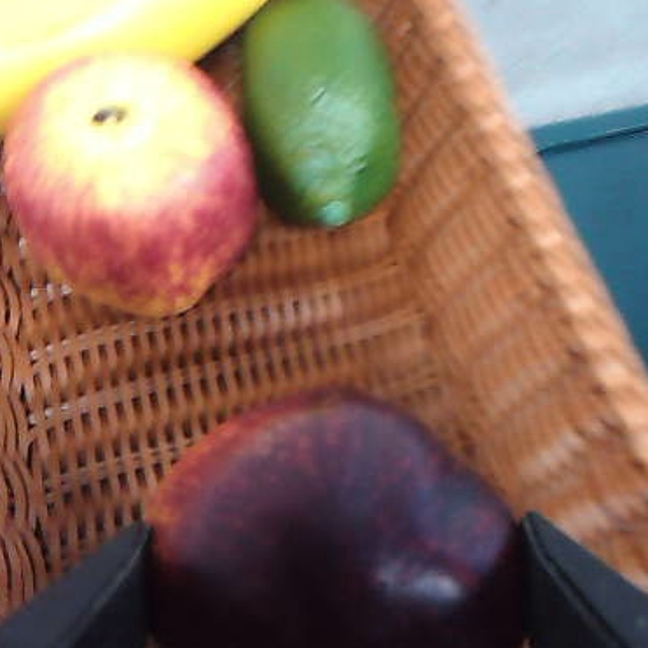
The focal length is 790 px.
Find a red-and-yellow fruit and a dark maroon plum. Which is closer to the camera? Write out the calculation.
Red-and-yellow fruit: pixel (131, 179), depth ~ 20.5 cm
Dark maroon plum: pixel (337, 603), depth ~ 10.1 cm
Depths: 10.1 < 20.5
Closer: dark maroon plum
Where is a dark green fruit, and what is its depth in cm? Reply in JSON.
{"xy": [322, 105], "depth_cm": 23.9}
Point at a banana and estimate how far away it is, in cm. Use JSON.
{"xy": [32, 16], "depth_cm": 23.6}
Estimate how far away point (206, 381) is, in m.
0.252
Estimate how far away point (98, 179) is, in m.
0.204
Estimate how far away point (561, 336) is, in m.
0.212
